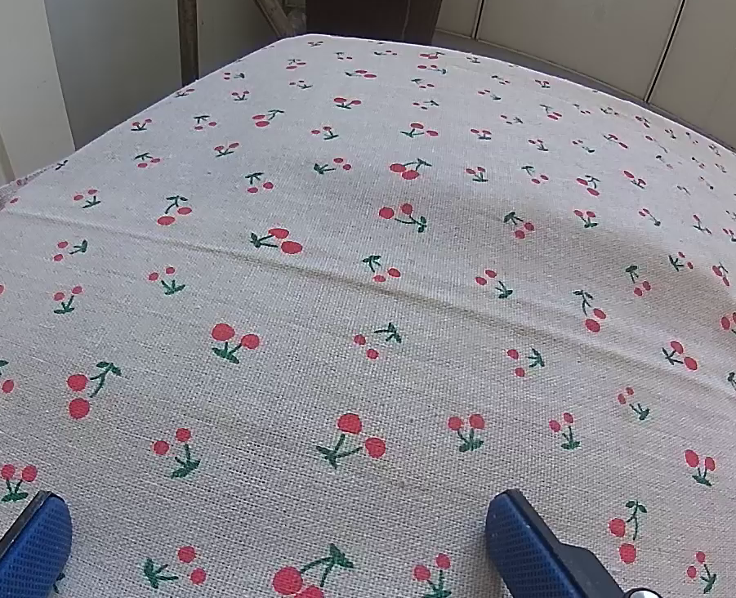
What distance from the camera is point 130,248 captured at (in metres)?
0.156

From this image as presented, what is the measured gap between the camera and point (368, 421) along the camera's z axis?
0.130 metres

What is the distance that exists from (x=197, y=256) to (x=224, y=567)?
0.323ft

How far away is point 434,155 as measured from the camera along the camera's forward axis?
21.7 centimetres

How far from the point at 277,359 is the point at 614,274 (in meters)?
0.141

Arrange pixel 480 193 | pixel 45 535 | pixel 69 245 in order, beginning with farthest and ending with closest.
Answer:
pixel 480 193
pixel 69 245
pixel 45 535

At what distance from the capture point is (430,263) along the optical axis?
6.77 inches

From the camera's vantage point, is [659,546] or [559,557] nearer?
[559,557]

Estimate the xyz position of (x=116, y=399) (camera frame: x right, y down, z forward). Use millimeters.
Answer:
(-67, 26, 121)

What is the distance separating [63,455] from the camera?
108 mm

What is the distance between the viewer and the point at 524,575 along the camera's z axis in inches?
3.74

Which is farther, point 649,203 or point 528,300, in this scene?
point 649,203

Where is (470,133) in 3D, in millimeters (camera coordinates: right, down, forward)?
(53, -82, 237)

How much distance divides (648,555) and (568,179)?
0.564 ft

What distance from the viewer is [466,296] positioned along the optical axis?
16.5cm

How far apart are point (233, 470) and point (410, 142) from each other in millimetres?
164

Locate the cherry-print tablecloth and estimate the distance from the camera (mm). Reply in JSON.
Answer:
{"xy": [363, 285], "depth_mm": 160}

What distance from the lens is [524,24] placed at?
0.937 m
